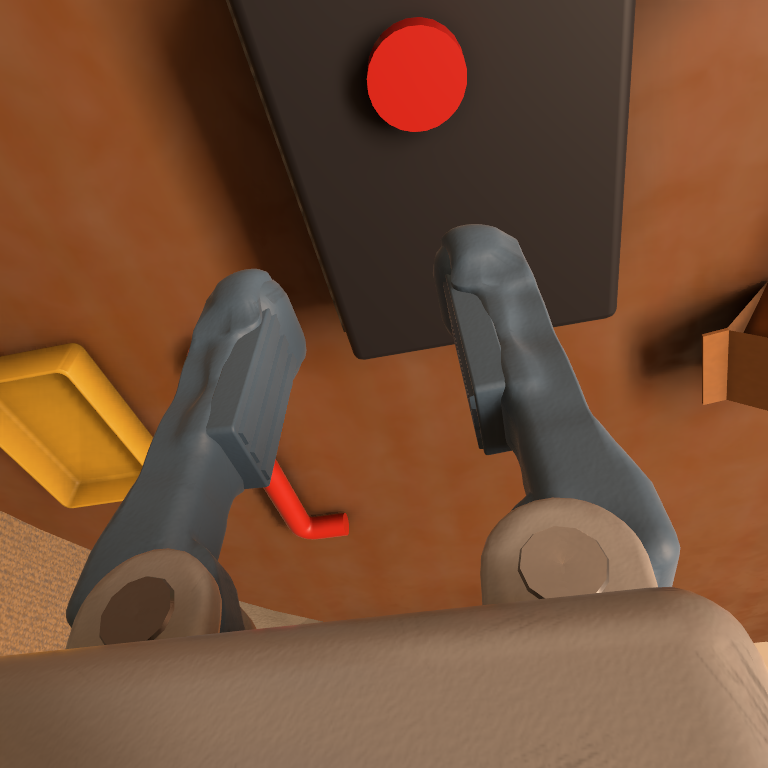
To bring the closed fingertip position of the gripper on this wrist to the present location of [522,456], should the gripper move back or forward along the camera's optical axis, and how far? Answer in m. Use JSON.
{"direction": "back", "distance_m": 0.041}

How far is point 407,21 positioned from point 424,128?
3.6 centimetres

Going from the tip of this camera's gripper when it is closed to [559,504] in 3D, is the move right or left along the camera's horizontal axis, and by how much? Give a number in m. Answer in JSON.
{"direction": "right", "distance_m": 0.024}

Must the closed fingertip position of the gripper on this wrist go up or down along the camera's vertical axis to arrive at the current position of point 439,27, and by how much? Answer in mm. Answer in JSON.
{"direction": "up", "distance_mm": 105}

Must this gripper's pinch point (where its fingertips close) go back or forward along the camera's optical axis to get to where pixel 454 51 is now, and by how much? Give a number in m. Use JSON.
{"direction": "forward", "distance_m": 0.087}

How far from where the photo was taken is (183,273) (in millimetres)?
356

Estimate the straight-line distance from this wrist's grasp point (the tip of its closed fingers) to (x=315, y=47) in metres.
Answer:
0.142

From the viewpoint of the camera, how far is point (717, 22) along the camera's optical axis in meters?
0.265

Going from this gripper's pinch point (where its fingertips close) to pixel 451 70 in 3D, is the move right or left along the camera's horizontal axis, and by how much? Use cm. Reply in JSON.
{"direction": "right", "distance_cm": 2.8}

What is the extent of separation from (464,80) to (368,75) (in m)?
0.034

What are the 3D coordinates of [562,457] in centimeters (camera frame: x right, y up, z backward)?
(2.3, -0.9, -7.6)

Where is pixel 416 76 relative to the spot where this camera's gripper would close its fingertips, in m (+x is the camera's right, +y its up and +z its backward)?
(0.015, 0.092, -0.092)

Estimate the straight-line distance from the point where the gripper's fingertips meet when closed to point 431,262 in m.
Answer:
0.166

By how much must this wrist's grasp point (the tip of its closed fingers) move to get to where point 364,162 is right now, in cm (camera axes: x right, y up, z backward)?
(-0.4, 7.4, -12.5)

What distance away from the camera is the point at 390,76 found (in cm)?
21.4

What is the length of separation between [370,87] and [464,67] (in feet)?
0.112

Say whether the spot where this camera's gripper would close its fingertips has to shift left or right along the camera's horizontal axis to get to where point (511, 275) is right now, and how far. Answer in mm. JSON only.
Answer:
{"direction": "right", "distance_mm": 25}

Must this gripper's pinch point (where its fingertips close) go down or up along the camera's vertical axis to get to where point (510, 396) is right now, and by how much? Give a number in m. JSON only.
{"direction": "down", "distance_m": 0.019}

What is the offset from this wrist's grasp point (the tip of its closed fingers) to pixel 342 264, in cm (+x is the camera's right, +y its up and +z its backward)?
(-1.6, 3.9, -16.0)

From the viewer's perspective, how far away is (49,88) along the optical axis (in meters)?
0.282
